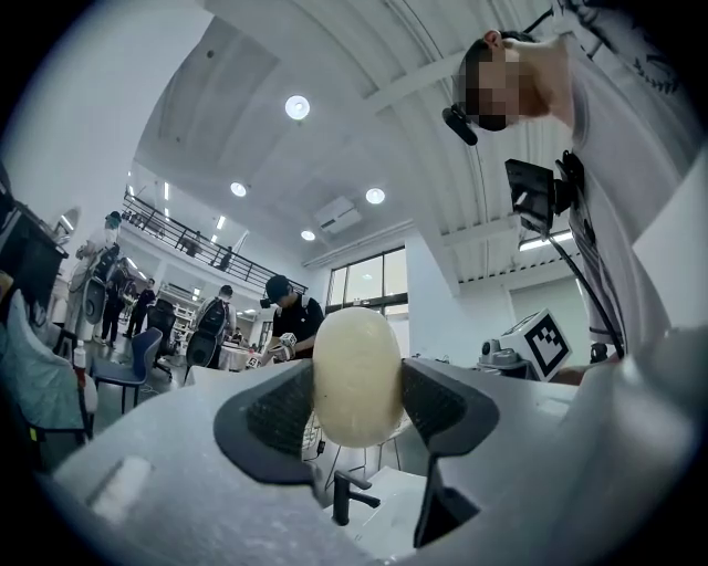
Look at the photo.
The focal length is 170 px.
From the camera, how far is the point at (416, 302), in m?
4.139 m.
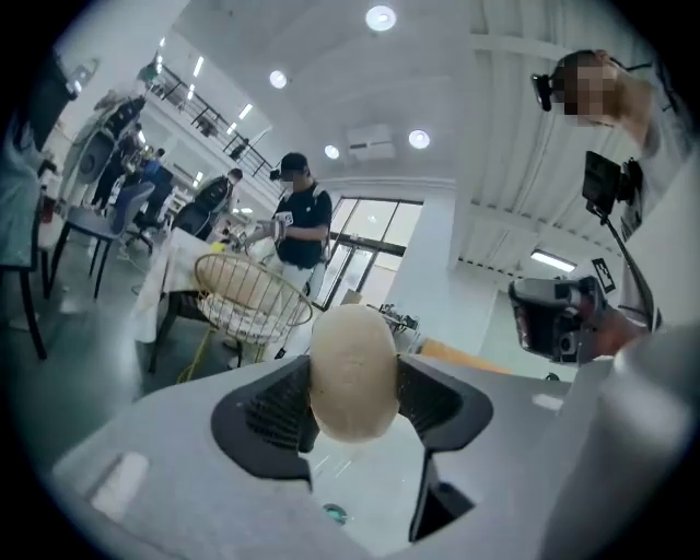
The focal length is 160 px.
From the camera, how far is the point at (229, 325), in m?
0.517 m.
